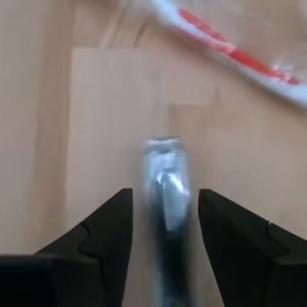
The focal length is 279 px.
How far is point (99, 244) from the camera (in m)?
0.064
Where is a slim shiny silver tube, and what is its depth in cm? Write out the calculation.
Location: (164, 200)
Edge pixels: (147, 223), (189, 221)
Apparent size = sqrt((189 - 147)^2 + (223 - 221)^2) = 42 px
Real size ≈ 1.7 cm
Depth = focal length * real size / apparent size = 279 * 1.7 / 42 = 11.3 cm
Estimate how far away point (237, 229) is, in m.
0.071
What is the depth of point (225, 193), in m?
0.123
